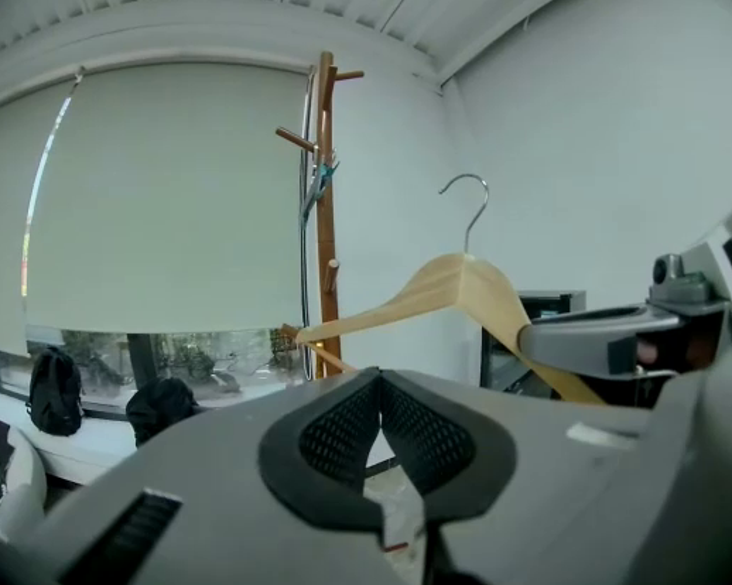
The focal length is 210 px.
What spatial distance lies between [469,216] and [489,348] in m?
0.871

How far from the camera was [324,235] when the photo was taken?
0.378 meters

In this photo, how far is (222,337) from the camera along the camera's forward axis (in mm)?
1008

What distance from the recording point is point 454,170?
1294 mm

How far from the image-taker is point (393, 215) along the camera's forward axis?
3.611 ft

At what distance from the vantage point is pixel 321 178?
27.0 centimetres

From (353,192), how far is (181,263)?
0.936 meters

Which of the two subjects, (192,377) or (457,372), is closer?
(192,377)

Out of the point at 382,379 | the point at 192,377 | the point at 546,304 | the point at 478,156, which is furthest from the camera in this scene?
the point at 478,156

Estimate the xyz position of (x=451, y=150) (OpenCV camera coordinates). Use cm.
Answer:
(63.0, -102.6, 128.5)

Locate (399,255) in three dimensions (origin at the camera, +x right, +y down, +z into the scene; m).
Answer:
(0.179, -0.200, 1.122)

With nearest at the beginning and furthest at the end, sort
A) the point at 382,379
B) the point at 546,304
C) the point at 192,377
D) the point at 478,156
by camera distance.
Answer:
the point at 382,379 → the point at 546,304 → the point at 192,377 → the point at 478,156

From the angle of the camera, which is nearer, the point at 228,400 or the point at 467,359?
the point at 228,400

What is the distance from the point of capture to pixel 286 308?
107.8 cm

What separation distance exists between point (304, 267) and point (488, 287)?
39.62 inches

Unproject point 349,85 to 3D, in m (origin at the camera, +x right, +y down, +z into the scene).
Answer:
(-0.107, -1.255, 0.946)

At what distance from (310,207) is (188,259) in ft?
2.882

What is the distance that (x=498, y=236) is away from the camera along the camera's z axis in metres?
1.156

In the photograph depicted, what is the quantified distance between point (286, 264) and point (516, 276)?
1.295 m

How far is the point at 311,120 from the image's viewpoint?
39.70 inches

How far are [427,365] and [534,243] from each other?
3.068 ft

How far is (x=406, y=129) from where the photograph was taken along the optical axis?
1.122 metres

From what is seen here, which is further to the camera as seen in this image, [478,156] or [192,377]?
[478,156]
